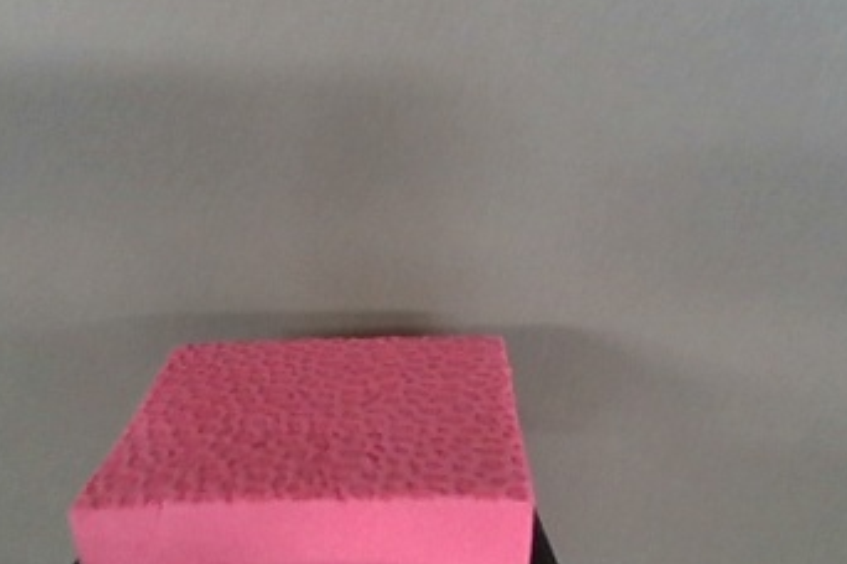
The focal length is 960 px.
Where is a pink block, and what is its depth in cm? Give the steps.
Location: (303, 523)
Edges: (80, 552), (528, 552)
Apparent size = 528 - 80 = 448 px
Actual size: about 5.4 cm
Depth = focal length * actual size / apparent size = 960 * 5.4 / 448 = 11.6 cm
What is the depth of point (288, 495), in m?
0.113
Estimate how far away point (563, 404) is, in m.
0.201
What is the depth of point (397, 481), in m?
0.116
